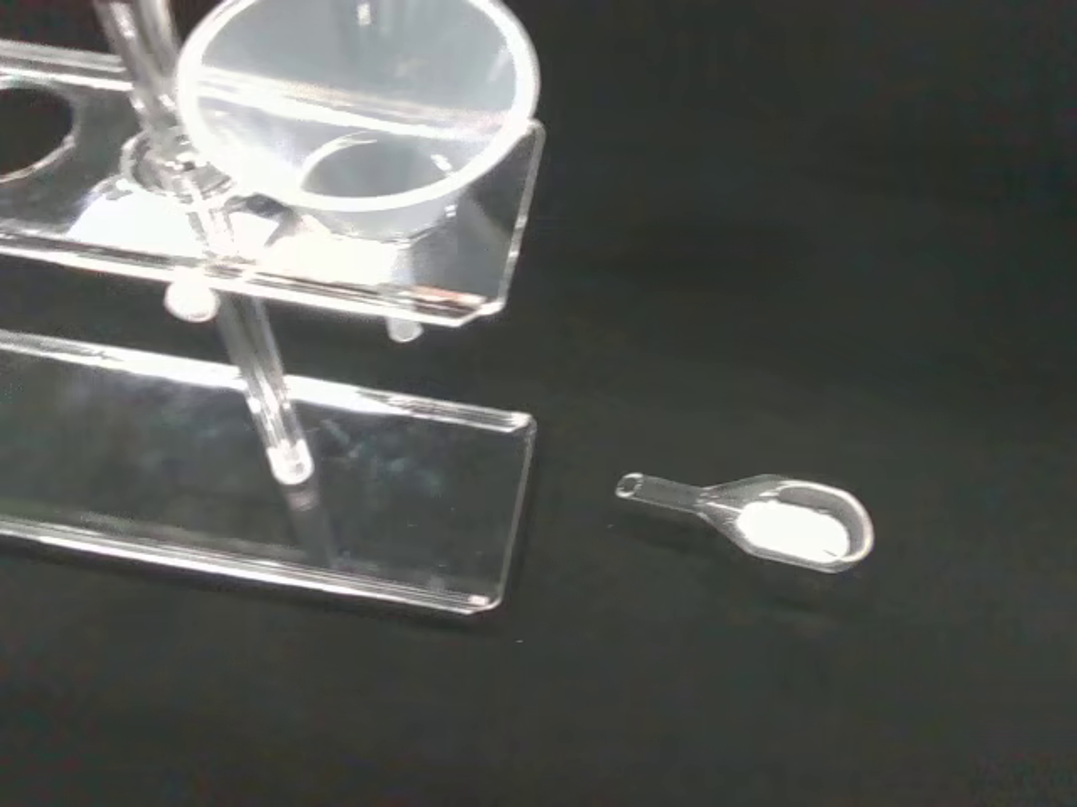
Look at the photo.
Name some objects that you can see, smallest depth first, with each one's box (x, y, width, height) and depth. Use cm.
clear acrylic rack: [0, 0, 544, 614], 30.1 cm
clear plastic funnel: [177, 0, 361, 239], 30.2 cm

